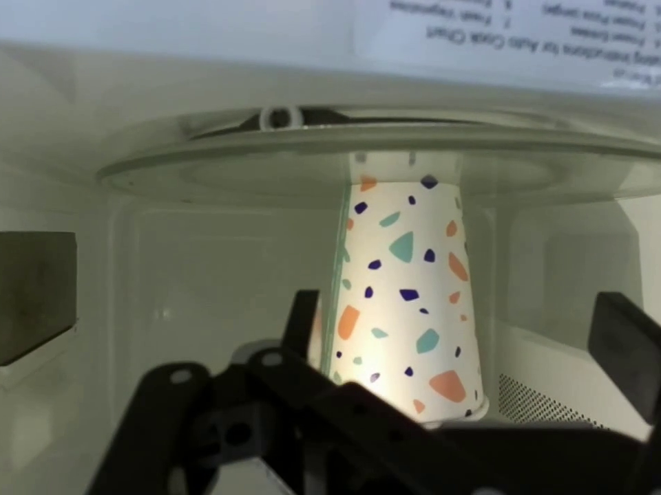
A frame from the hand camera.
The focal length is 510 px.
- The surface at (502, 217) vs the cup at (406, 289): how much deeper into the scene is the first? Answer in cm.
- 19.3 cm
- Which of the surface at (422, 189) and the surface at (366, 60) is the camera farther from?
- the surface at (422, 189)
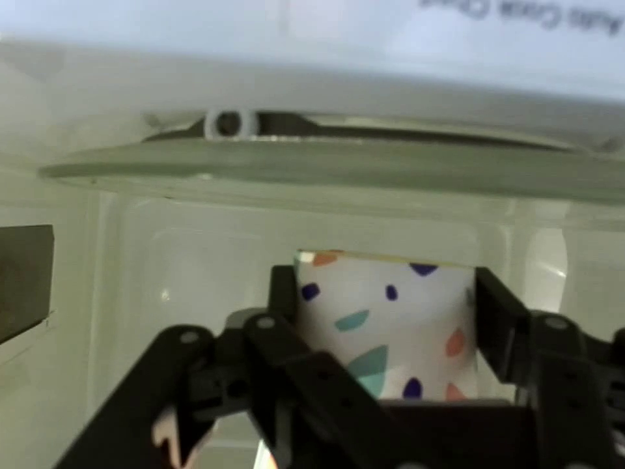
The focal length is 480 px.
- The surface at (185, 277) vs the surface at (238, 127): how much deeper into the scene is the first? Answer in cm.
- 25.3 cm
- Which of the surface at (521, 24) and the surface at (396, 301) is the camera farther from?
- the surface at (396, 301)
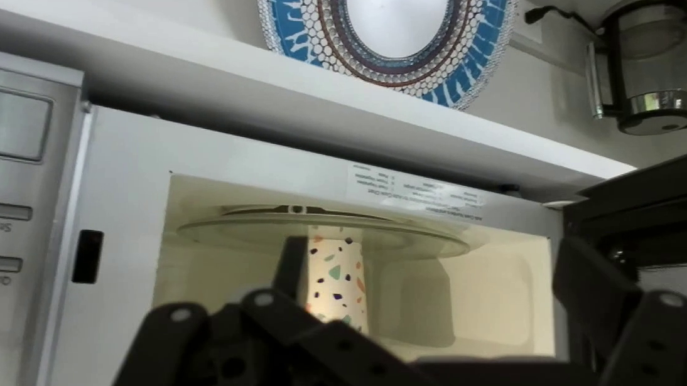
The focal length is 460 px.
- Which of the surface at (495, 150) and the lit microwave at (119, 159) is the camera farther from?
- the surface at (495, 150)
